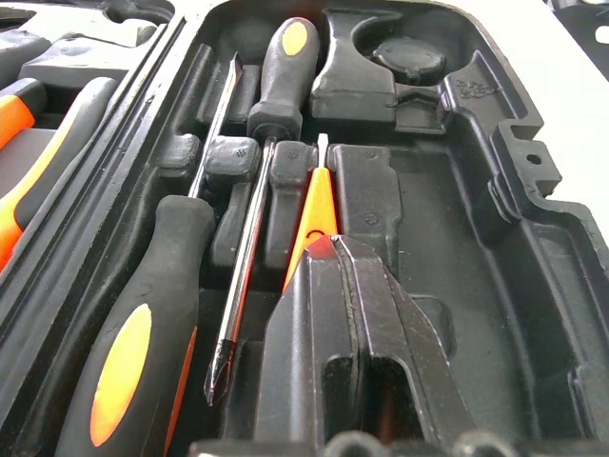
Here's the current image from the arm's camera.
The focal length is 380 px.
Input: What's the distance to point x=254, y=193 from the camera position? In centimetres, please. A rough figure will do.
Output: About 12 centimetres.
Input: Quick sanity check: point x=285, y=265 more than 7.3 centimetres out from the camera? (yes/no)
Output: Yes.
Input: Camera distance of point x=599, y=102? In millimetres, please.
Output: About 188 millimetres.
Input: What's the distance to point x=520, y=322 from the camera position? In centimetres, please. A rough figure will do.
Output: About 11 centimetres.
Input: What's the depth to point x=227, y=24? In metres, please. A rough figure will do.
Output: About 0.20 metres.
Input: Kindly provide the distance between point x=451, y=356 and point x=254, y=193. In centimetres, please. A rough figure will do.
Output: About 8 centimetres.
